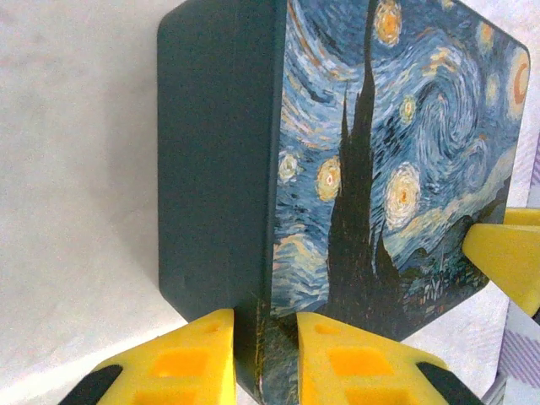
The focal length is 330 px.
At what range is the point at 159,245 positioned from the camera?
0.456 ft

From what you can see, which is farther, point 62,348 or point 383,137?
point 62,348

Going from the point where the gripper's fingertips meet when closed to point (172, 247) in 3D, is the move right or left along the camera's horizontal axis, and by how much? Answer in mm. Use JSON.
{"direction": "left", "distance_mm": 36}

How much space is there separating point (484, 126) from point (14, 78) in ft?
0.572

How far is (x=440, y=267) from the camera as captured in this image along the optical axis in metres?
0.136

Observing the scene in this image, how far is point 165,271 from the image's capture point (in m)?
0.133

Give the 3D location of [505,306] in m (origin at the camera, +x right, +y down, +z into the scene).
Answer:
(0.380, 0.163, 0.517)

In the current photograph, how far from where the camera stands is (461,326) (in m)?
0.404

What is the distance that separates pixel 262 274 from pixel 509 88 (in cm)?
15.0

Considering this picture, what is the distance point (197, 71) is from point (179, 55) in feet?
0.049

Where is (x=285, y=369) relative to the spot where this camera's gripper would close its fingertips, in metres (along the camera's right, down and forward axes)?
(0.004, 0.008, -0.007)

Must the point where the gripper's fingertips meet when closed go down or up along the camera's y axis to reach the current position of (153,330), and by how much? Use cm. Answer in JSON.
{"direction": "down", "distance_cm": 2.1}

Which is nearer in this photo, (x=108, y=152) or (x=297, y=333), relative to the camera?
(x=297, y=333)

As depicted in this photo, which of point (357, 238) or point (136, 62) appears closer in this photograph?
point (357, 238)

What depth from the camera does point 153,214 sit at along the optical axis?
13.6cm

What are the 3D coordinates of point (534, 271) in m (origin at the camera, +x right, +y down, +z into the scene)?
(0.111, 0.028, 0.135)

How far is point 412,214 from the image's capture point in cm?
11.3

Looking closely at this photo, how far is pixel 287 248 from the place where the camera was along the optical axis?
3.07 inches

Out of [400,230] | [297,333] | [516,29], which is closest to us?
[297,333]

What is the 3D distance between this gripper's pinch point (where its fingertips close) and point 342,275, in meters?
0.026

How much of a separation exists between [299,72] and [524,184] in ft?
1.757

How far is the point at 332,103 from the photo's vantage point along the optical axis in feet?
0.257

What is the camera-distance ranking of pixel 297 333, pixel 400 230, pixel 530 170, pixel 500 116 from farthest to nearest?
pixel 530 170 → pixel 500 116 → pixel 400 230 → pixel 297 333

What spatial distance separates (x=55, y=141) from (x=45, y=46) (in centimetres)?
3.0

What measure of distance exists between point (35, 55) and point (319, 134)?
9.4 centimetres

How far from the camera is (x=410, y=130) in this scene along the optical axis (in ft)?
0.336

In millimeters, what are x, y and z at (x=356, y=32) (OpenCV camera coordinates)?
(22, -41, 79)
